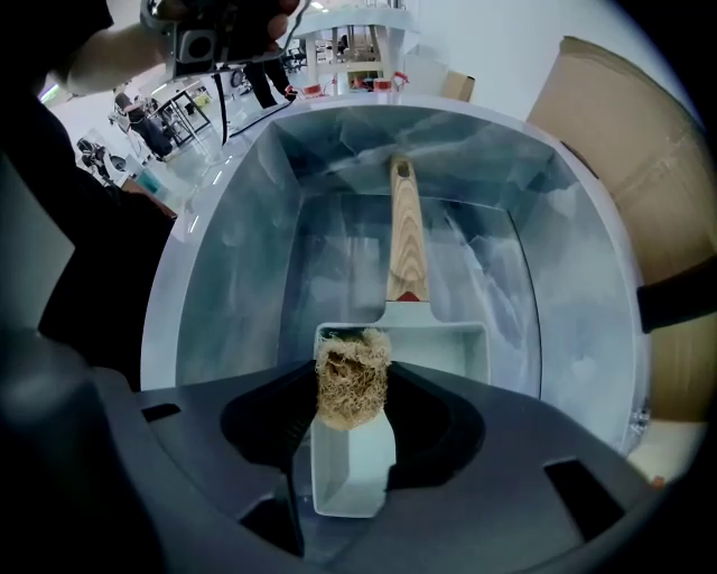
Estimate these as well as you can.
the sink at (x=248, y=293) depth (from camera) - 12 centimetres
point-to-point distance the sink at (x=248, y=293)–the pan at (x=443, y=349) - 19 centimetres
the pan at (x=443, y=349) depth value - 16 centimetres
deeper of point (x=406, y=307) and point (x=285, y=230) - point (x=285, y=230)
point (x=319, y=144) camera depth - 15 centimetres
